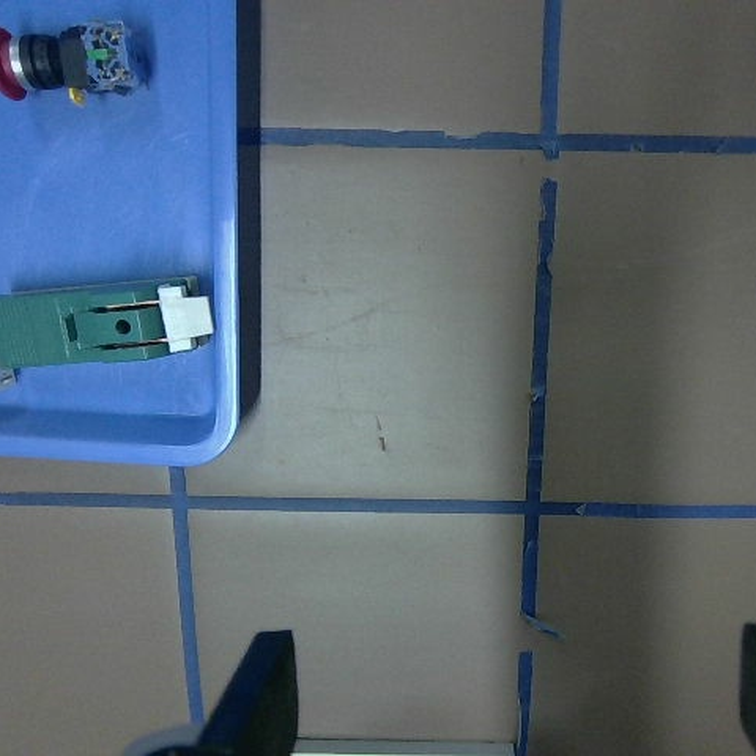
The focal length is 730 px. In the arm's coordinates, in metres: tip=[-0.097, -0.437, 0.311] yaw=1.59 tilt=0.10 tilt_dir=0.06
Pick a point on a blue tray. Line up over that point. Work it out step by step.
Blue tray: at (107, 192)
Going straight down, the gripper lands at: (476, 367)
Gap right in the picture: about -0.224 m
Gap up in the picture: about 0.115 m
Picture right, in the arm's axes = (cos(yaw), sin(yaw)) = (cos(1.59), sin(1.59)) = (-0.019, 1.000)
Picture up, in the arm's axes = (-sin(yaw), cos(yaw)) = (-1.000, -0.019)
Move = gap right * picture right + gap up * picture up = -0.224 * (-0.019, 1.000) + 0.115 * (-1.000, -0.019) = (-0.111, -0.226) m
Target = tip + move = (-0.097, -0.437) + (-0.111, -0.226) = (-0.208, -0.663) m
Distance to move = sqrt((-0.111)^2 + (-0.226)^2) = 0.252 m
Already lined up (within 0.02 m)? 0.252 >= 0.02, so no
